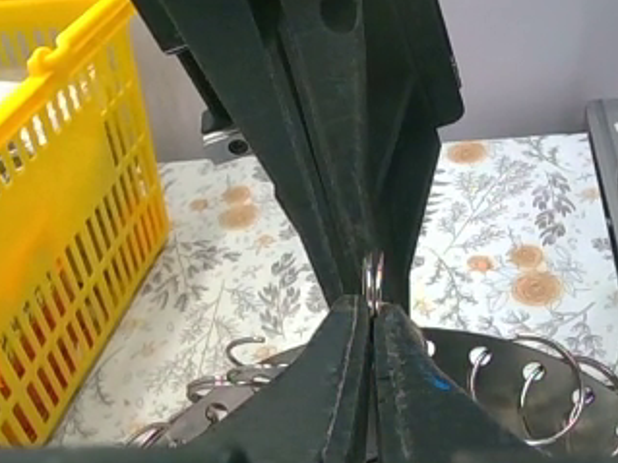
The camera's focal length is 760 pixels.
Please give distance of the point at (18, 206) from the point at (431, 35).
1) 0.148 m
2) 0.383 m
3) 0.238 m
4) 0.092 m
2) 0.383 m
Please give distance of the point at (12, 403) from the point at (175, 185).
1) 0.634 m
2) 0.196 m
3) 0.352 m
3) 0.352 m
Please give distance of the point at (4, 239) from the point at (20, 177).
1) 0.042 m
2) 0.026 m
1) 0.042 m
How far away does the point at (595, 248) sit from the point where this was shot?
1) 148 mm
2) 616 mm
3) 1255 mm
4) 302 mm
2) 616 mm
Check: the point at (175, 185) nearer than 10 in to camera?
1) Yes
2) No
2) No
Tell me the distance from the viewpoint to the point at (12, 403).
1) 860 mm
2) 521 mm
2) 521 mm
